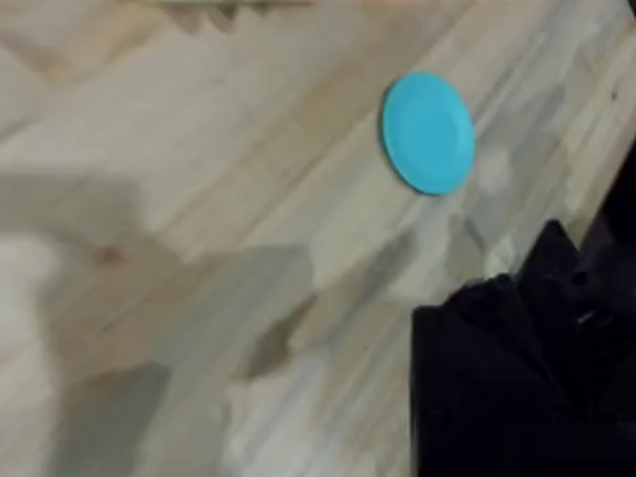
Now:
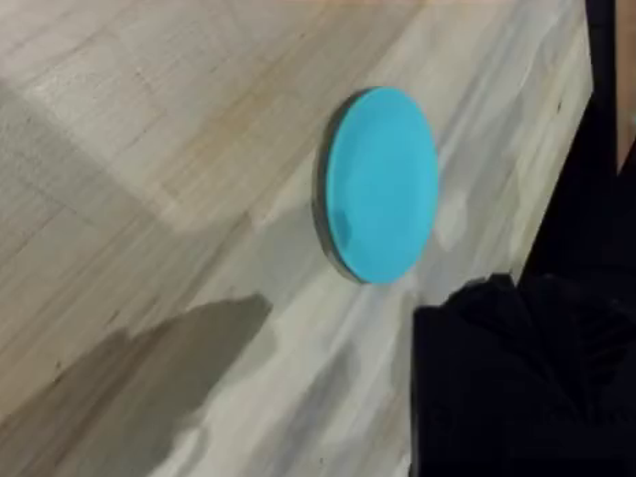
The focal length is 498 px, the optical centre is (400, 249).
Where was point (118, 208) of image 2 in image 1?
[272, 121]
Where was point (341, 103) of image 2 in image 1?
[392, 81]
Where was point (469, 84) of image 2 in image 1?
[501, 74]
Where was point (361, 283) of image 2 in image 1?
[417, 194]
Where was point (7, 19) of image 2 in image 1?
[231, 41]
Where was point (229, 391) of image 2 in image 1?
[329, 230]
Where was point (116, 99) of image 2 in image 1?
[271, 73]
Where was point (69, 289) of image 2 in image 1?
[252, 153]
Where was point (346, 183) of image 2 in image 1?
[398, 126]
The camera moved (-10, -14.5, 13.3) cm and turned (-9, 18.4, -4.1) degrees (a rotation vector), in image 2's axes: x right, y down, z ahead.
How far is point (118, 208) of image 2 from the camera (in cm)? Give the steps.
Match in image 1: (272, 121)
Lens distortion: small
Corrected for the turn = (272, 121) rotated by (9, -18.4, 4.1) degrees = (79, -13)
Parallax in y = -13 - 208 = -221 px
Pixels from centre = -13 - 249 = -262 px
Depth = (focal length · move down - pixels from centre · move ahead) / parallax = (498 · (-14.5) - (-262) · 13.3) / (-221) = (-7221 - (-3484.6)) / (-221) = -3736.4 / (-221) = 16.9 cm
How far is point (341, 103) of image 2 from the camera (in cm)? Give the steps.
Match in image 1: (392, 81)
Lens distortion: small
Corrected for the turn = (392, 81) rotated by (9, -18.4, 4.1) degrees = (236, -32)
Parallax in y = -32 - 103 = -135 px
Pixels from centre = -32 - 249 = -281 px
Depth = (focal length · move down - pixels from centre · move ahead) / parallax = (498 · (-14.5) - (-281) · 13.3) / (-135) = (-7221 - (-3737.3)) / (-135) = -3483.7 / (-135) = 25.8 cm
